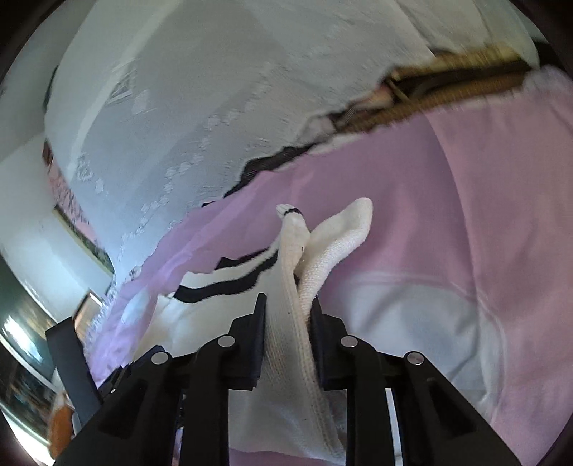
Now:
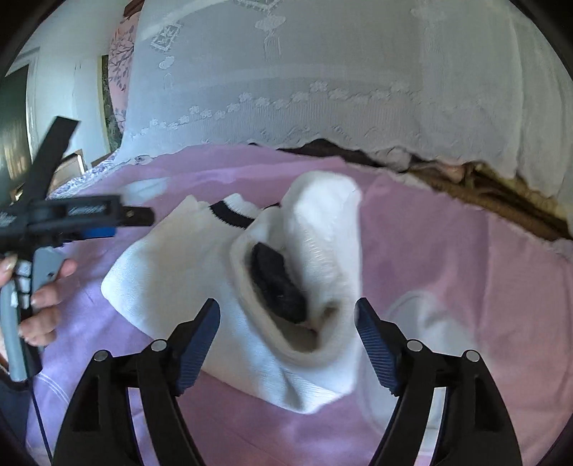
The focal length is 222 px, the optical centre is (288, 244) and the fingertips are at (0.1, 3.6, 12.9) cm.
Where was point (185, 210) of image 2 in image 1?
[159, 309]
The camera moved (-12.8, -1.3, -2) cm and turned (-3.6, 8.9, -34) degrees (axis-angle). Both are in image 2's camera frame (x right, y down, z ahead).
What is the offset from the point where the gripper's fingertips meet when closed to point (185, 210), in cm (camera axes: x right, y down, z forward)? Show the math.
In image 1: (159, 309)
Lens distortion: too large to triangulate
Estimated depth ~ 30.2 cm
Right of the camera ~ -15.3 cm
Down from the camera ~ -5.1 cm
Offset = (right, down, depth) - fingertips = (-15.3, -5.1, 30.2) - (0.1, 3.6, 12.9) = (-15.4, -8.7, 17.3) cm
Between the fingers? no
